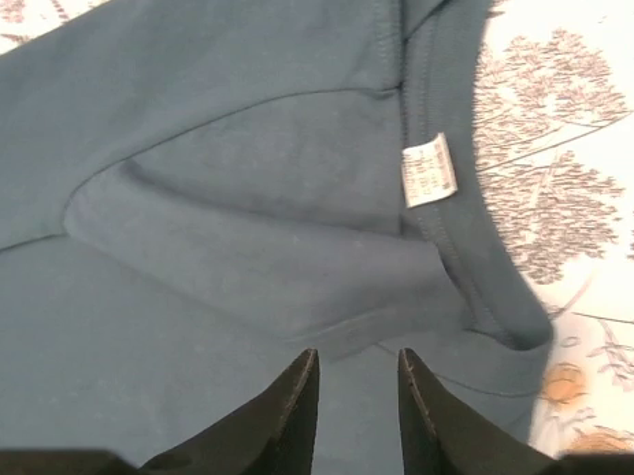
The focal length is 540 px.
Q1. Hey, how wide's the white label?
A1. About 0.9 in.

